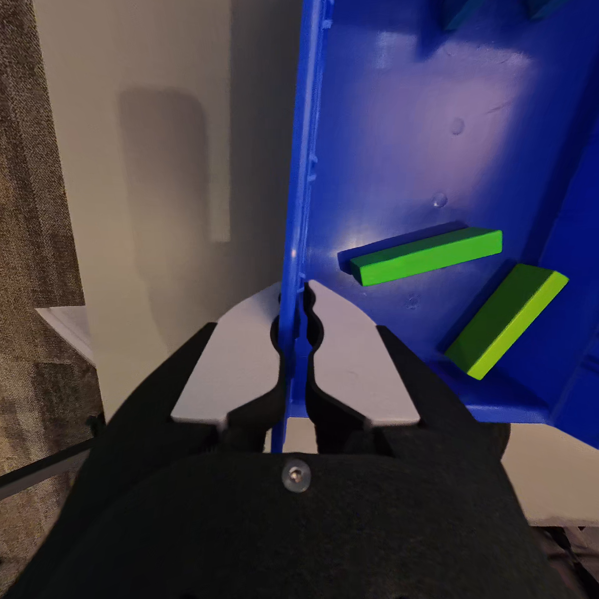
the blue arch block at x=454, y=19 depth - 136 millimetres
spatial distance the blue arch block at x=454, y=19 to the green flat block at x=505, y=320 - 184 millimetres
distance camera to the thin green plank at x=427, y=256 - 161 millimetres
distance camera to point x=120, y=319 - 192 millimetres
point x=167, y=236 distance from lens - 175 millimetres
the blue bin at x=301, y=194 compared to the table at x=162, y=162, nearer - the blue bin
